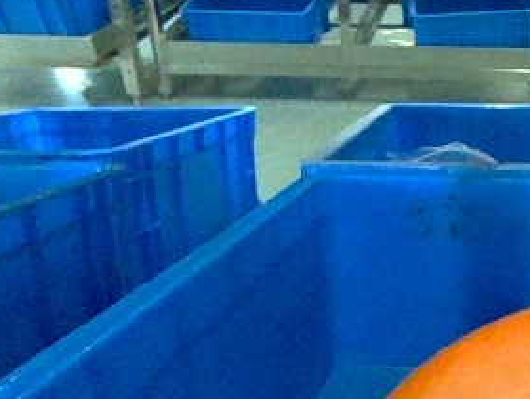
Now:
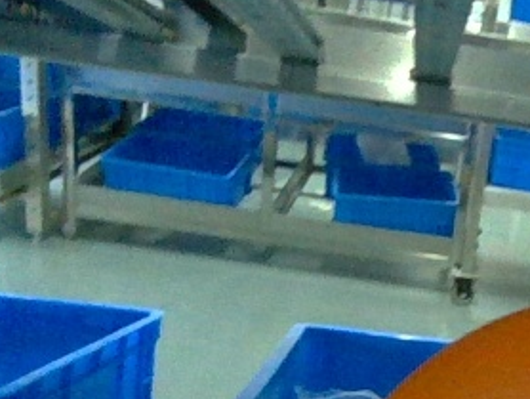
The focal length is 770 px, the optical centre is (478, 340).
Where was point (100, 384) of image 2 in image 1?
[206, 163]
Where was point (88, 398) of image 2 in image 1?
[198, 176]
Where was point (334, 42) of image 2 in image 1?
out of view
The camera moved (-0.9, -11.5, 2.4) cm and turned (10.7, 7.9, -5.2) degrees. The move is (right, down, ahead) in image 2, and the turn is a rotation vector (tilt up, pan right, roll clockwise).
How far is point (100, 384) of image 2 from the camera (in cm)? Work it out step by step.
In image 1: (206, 163)
Lens distortion: small
With the camera's turn undone = (206, 163) rotated by (-10.7, -7.9, 5.2) degrees = (101, 275)
Parallax in y = 275 − 384 = -109 px
Pixels from centre = 275 − 340 = -65 px
Depth = (focal length × move down − pixels from centre × move ahead) / parallax = (770 × (-11.5) − (-65) × 2.4) / (-109) = (-8855 − (-156)) / (-109) = -8699 / (-109) = 79.8 cm
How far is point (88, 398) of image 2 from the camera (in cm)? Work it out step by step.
In image 1: (198, 176)
Lens distortion: small
With the camera's turn undone = (198, 176) rotated by (-10.7, -7.9, 5.2) degrees = (90, 287)
Parallax in y = 287 − 398 = -111 px
Pixels from centre = 287 − 340 = -53 px
Depth = (focal length × move down − pixels from centre × move ahead) / parallax = (770 × (-11.5) − (-53) × 2.4) / (-111) = (-8855 − (-127.2)) / (-111) = -8727.8 / (-111) = 78.6 cm
